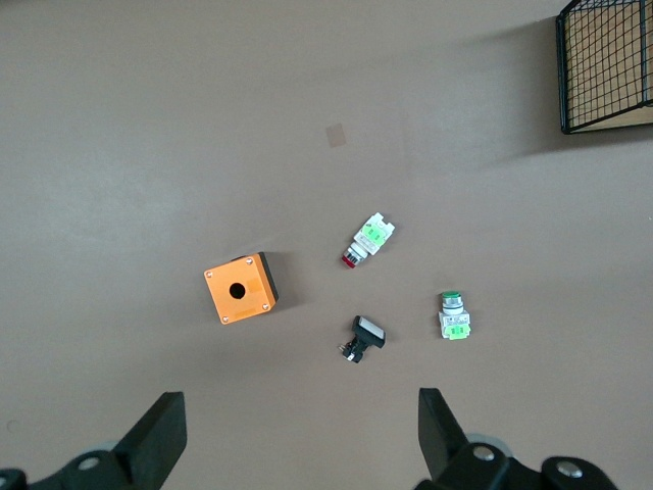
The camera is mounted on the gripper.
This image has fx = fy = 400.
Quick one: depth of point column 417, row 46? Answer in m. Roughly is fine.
Its depth is about 0.54 m.
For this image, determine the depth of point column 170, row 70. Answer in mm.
Looks like 556 mm.
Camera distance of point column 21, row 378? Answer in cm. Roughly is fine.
The depth is 62 cm.
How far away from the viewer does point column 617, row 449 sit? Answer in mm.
About 589 mm from the camera.
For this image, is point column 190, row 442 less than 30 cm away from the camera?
No.
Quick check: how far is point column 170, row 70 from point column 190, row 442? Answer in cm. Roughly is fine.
Close to 56 cm.
